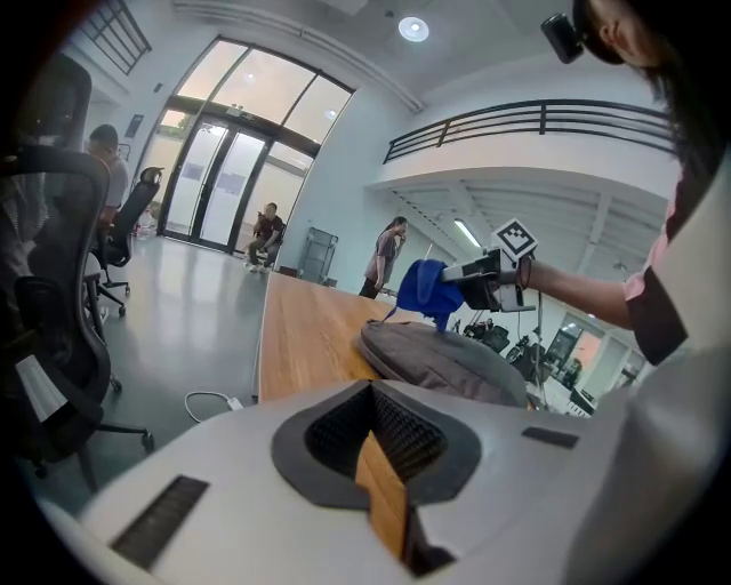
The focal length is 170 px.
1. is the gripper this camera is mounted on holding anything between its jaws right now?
no, its dark textured jaws look empty, with just the wooden surface showing through the gap.
2. What's the depth of the backpack seen at (439, 355) in this frame in m?
0.29 meters
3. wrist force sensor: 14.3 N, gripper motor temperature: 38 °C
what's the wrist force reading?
14.3 N
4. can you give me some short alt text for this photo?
fisheye view from a gripper in a bright, high-ceilinged room with a wooden table, office chairs and several people around.
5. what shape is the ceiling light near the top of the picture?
it's round, like a disc.
